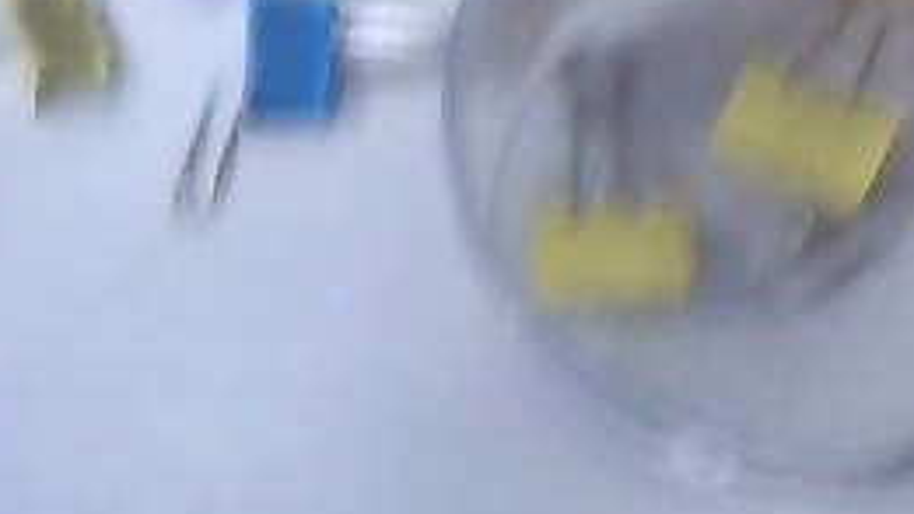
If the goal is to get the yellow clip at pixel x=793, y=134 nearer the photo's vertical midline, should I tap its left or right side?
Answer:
Right
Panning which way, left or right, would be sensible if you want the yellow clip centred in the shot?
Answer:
Right
